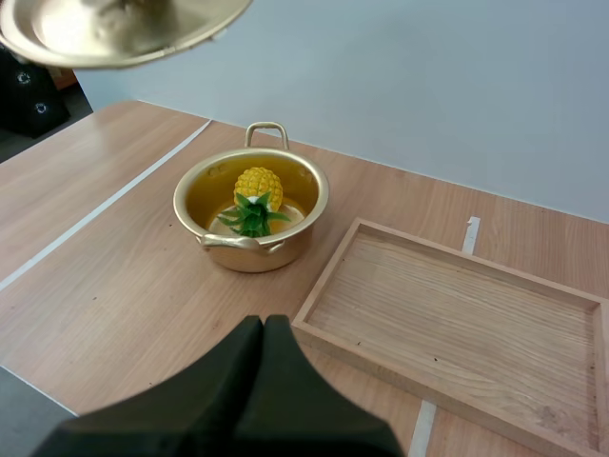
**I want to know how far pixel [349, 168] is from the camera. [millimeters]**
I'd estimate 544 millimeters.

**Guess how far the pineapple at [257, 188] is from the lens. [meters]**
0.425 meters.

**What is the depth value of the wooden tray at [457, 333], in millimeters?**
It's roughly 344 millimeters from the lens.

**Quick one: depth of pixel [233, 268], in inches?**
15.7 inches.

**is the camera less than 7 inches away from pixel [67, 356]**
no

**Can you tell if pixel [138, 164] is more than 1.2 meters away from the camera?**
no

